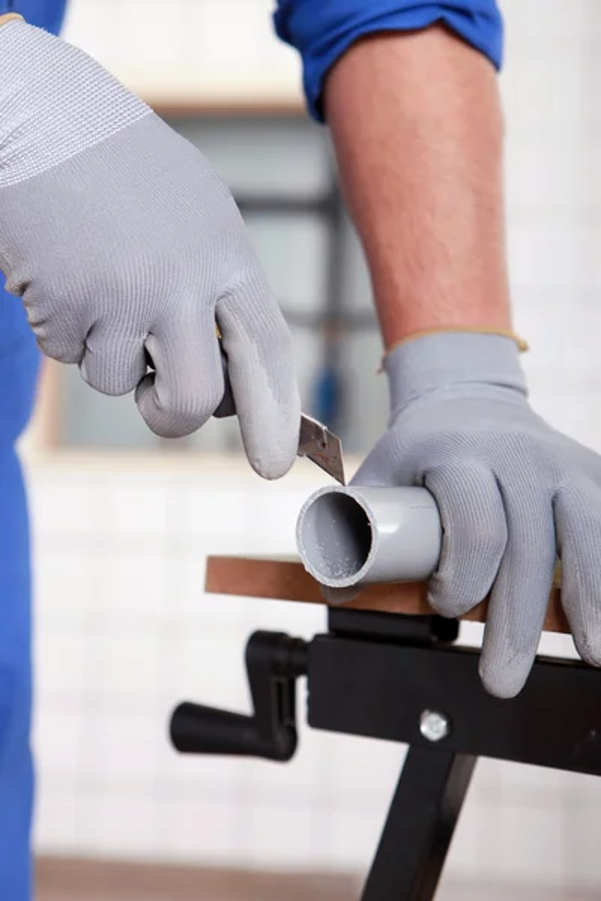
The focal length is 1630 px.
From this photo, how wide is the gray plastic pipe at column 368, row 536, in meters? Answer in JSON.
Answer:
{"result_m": 0.044}
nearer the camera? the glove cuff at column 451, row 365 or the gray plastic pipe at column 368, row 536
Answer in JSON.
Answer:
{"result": "gray plastic pipe"}
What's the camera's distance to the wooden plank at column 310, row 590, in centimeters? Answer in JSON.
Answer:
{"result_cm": 83.1}
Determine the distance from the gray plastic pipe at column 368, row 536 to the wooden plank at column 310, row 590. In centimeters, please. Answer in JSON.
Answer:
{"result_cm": 6.8}
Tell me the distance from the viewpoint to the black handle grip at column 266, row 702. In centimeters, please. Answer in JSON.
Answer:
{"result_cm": 90.7}
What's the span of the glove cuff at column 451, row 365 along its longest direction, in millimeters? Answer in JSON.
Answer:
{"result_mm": 76}
